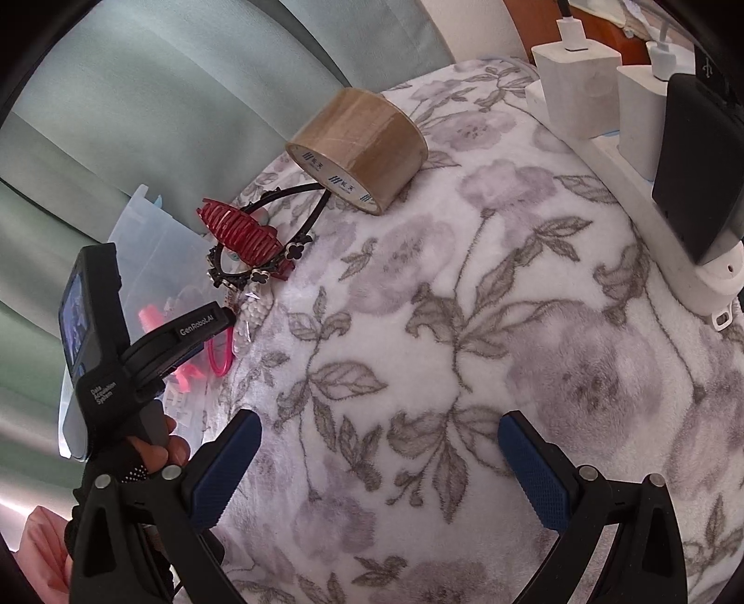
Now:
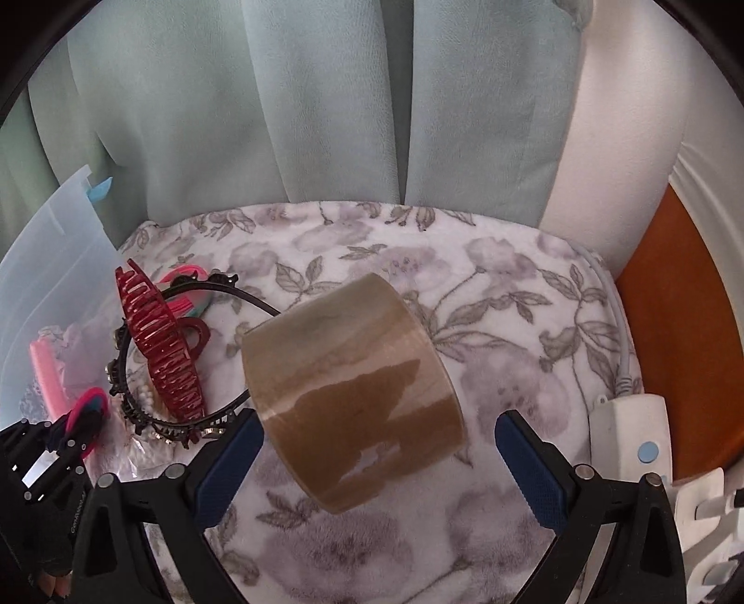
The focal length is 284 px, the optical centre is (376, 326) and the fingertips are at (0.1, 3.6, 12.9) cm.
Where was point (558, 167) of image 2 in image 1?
[433, 21]
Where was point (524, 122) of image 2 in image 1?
[388, 13]
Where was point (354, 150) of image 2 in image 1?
[308, 87]
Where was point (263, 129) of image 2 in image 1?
[249, 113]
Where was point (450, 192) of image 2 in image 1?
[381, 77]
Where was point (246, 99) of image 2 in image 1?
[227, 102]
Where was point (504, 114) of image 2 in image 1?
[372, 16]
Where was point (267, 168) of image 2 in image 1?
[265, 136]
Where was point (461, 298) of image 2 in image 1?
[417, 114]
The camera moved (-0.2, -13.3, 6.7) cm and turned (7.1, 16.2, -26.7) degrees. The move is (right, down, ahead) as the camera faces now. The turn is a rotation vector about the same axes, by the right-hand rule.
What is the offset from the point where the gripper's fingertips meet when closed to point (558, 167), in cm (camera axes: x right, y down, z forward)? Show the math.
In image 1: (433, 21)
Lens distortion: too large to triangulate
Estimated depth ≈ 17.3 cm
Right of the camera ≈ 15.2 cm
Down from the camera ≈ -13.3 cm
Offset = (right, down, depth) - fingertips = (15.2, -13.3, 17.3) - (0.1, 3.6, 12.9) = (15.1, -16.9, 4.4) cm
Between the fingers? no
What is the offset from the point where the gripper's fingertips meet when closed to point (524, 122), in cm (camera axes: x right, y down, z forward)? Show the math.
In image 1: (388, 13)
Lens distortion: too large to triangulate
Estimated depth ≈ 14.4 cm
Right of the camera ≈ 10.6 cm
Down from the camera ≈ -14.6 cm
Offset = (right, down, depth) - fingertips = (10.6, -14.6, 14.4) - (0.1, 3.6, 12.9) = (10.5, -18.2, 1.5) cm
Between the fingers? no
